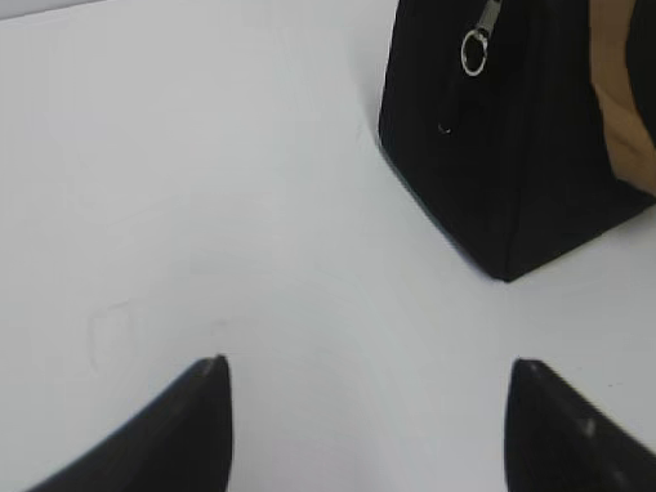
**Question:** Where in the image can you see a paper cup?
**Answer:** not in frame

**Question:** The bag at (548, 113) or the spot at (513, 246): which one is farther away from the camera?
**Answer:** the spot at (513, 246)

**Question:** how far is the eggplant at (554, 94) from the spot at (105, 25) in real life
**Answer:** not in the image

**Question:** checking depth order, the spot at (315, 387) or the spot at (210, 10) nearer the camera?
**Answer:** the spot at (315, 387)

